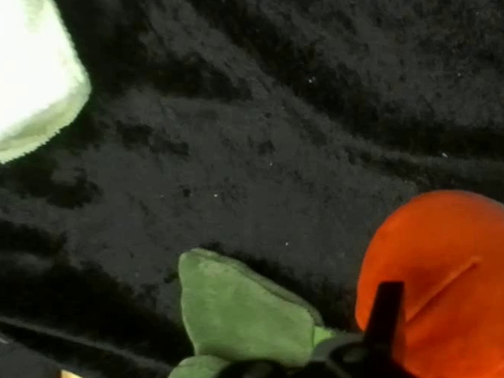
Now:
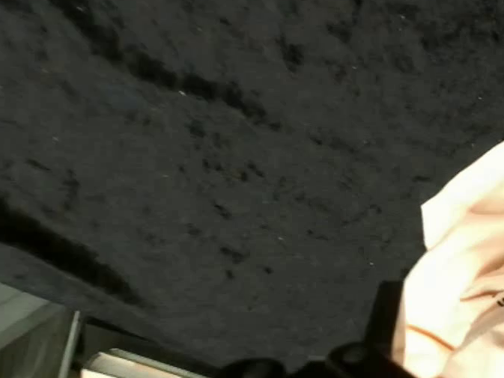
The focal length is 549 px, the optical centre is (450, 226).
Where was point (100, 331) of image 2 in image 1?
out of view
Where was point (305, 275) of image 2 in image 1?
out of view
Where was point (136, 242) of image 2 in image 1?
hidden
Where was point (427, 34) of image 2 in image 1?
out of view
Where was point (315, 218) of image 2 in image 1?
out of view
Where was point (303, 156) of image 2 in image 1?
out of view
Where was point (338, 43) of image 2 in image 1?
out of view
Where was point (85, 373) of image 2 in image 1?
out of view
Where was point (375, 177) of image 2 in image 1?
out of view
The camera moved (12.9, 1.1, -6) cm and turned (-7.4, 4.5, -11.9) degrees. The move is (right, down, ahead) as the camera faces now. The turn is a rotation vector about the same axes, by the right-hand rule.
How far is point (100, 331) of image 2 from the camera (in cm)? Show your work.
In image 1: out of view, so can't triangulate
Depth ~ 85.1 cm
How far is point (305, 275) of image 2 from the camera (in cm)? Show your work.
In image 1: out of view, so can't triangulate
Depth ~ 32.2 cm
